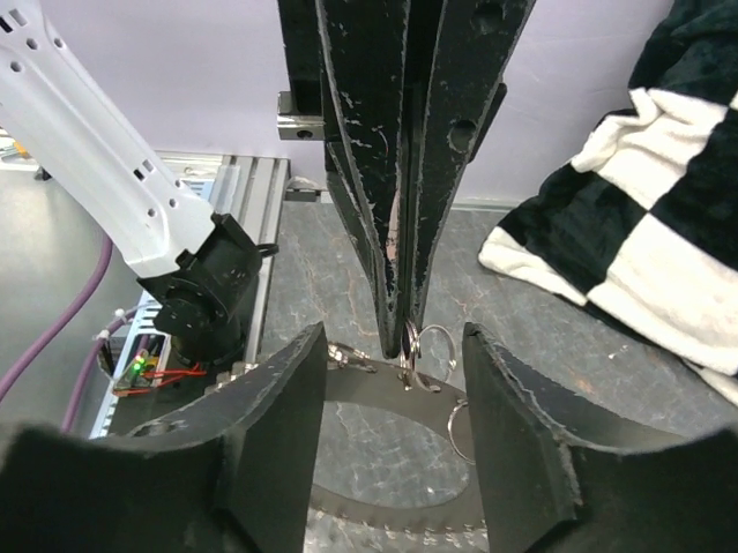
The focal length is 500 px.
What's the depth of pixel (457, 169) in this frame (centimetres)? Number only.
14.5
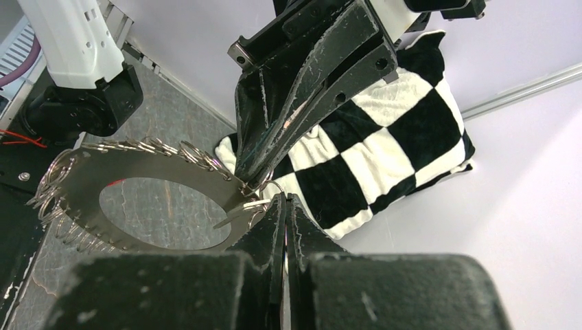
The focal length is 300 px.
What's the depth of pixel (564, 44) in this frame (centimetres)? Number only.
69.9
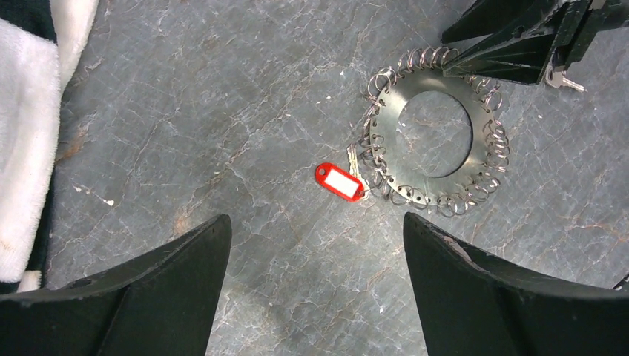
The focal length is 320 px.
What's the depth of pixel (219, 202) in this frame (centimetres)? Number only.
27.1
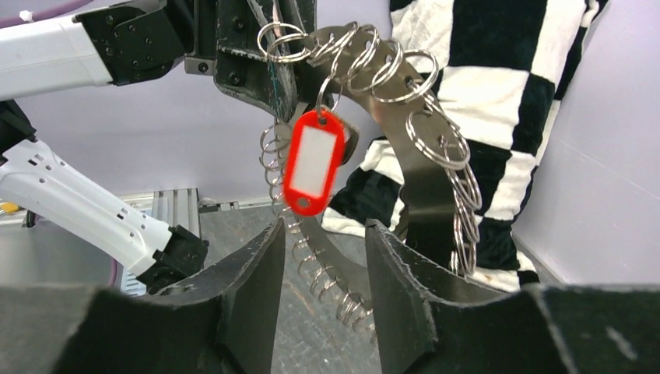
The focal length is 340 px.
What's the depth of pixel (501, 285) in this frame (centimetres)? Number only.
66.8
